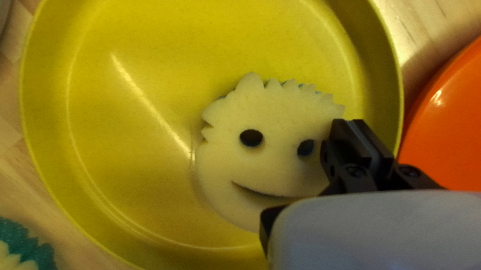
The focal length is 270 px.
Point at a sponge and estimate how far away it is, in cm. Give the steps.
Pixel: (271, 169)
Edge pixels: (247, 230), (279, 82)
Size in pixels = √((279 − 247)² + (230 − 82)²) = 151 px
True size ≈ 9.9 cm
Distance = focal length × true size ÷ size in pixels = 270 × 9.9 ÷ 151 = 17.7 cm
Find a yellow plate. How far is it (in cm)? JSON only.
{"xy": [125, 124], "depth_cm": 19.7}
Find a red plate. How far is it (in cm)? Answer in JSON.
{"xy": [450, 130], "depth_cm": 20.7}
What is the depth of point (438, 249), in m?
0.064
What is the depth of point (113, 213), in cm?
21.0
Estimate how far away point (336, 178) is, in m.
0.118
